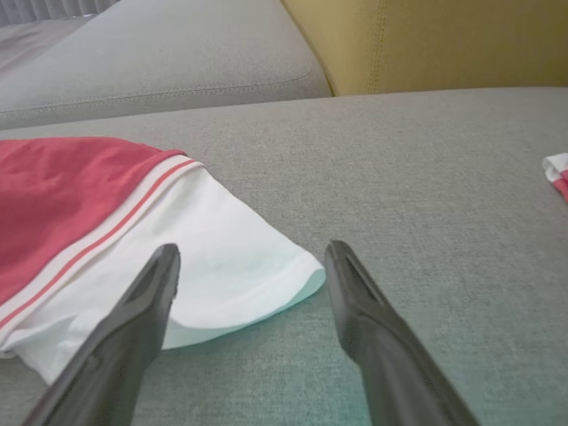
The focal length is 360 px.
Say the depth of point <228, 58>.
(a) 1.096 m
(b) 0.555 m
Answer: b
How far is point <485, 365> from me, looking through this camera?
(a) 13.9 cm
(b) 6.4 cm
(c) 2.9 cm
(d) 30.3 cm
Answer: a
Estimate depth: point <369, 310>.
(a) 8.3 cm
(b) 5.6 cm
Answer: a
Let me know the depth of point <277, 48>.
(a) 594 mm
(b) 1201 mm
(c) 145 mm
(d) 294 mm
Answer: a
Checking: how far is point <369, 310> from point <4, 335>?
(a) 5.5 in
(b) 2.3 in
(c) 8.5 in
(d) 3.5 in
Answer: a
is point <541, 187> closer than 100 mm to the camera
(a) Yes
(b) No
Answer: b
